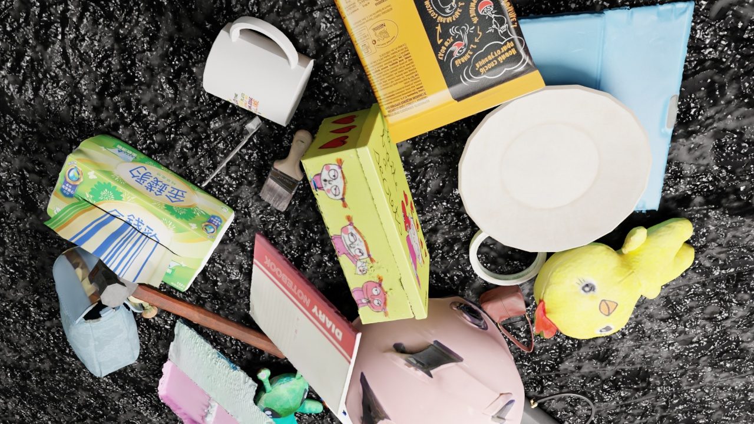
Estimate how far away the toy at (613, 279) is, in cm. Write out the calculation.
Edges: (535, 310), (693, 259)
Real size across the view: about 19.3 cm
Size in the image = sqrt((693 - 535)^2 + (310 - 259)^2) = 166 px
Focal length: about 540 px
Depth = focal length * real size / size in the image = 540 * 19.3 / 166 = 62.8 cm
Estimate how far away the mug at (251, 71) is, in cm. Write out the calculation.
Edges: (212, 46), (305, 88)
Real size across the view: about 10.3 cm
Size in the image = sqrt((305 - 212)^2 + (88 - 46)^2) = 102 px
Depth = focal length * real size / size in the image = 540 * 10.3 / 102 = 54.5 cm
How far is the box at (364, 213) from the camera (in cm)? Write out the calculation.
Edges: (333, 116), (410, 318)
Real size across the view: about 24.2 cm
Size in the image = sqrt((410 - 333)^2 + (318 - 116)^2) = 216 px
Depth = focal length * real size / size in the image = 540 * 24.2 / 216 = 60.5 cm
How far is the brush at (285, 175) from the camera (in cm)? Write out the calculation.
Edges: (309, 131), (269, 204)
Real size across the view: about 9.5 cm
Size in the image = sqrt((309 - 269)^2 + (204 - 131)^2) = 83 px
Depth = focal length * real size / size in the image = 540 * 9.5 / 83 = 61.8 cm
